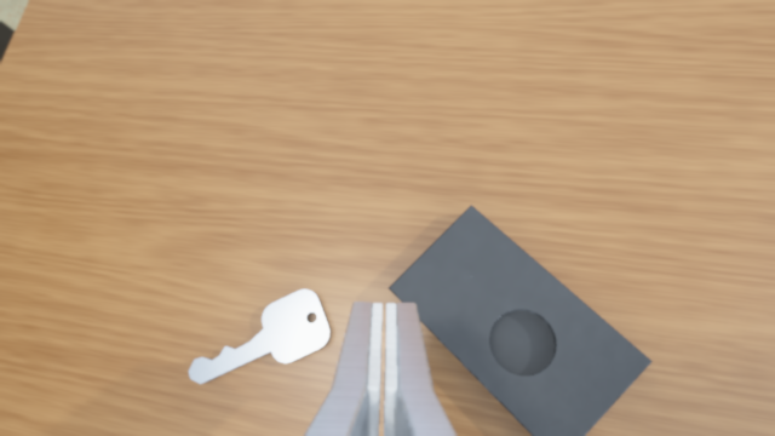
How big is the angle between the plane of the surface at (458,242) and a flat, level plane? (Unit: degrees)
0°
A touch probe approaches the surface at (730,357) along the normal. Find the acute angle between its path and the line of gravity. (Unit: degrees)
0°
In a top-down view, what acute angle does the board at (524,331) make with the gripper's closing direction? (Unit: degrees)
45°
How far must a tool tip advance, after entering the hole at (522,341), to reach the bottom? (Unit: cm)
0.4 cm
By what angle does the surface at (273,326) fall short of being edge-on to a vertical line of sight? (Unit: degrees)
90°
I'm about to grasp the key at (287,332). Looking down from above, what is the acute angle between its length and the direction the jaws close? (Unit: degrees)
25°
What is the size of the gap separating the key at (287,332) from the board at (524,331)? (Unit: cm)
2.4 cm
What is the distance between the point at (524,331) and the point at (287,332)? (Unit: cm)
7.7 cm
